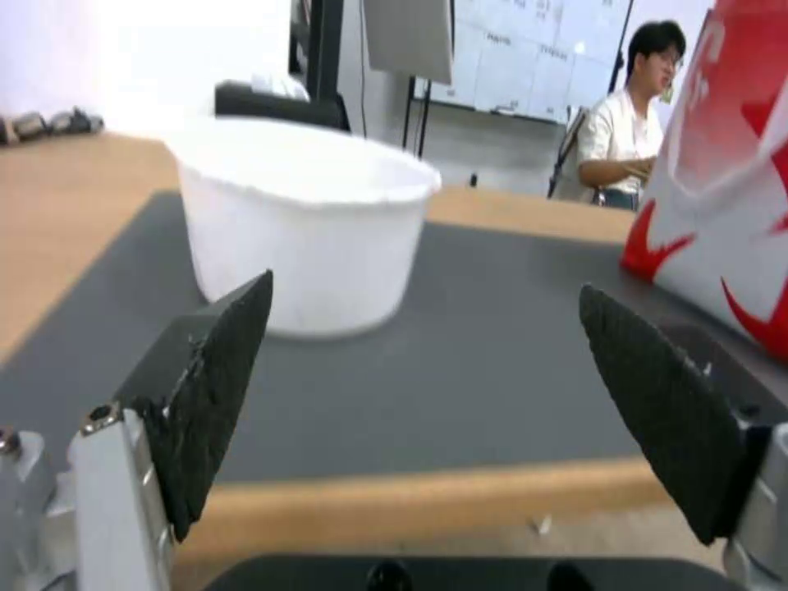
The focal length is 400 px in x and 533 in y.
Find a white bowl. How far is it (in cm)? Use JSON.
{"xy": [318, 206], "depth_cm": 26.6}
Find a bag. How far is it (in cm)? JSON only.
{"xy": [707, 239], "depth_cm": 46.7}
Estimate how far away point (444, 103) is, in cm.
288.8
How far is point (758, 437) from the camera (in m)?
0.071
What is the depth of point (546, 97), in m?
3.050
